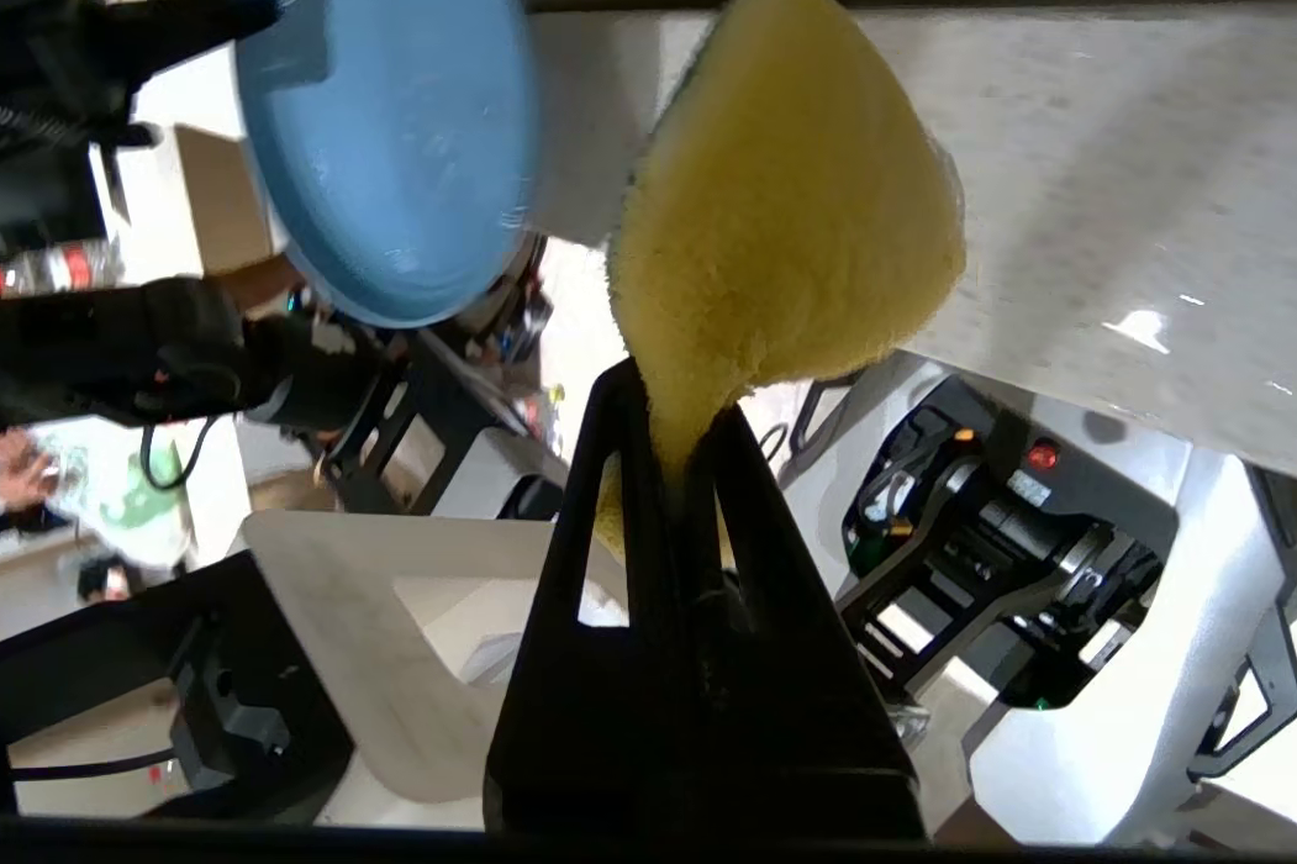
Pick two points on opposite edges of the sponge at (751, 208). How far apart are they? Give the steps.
Actual size ≈ 5.1 cm
Edge pixels: (610, 296), (914, 109)
Size in pixels = √((914 - 610)² + (296 - 109)²) = 357 px
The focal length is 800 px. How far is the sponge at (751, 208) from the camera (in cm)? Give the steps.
Depth = focal length × actual size / size in pixels = 800 × 5.1 / 357 = 11.4 cm
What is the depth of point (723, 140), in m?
0.105
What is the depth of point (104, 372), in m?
0.474
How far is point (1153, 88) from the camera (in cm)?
18.7
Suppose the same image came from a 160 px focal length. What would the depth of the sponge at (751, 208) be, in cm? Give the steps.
Depth = focal length × actual size / size in pixels = 160 × 5.1 / 357 = 2.3 cm
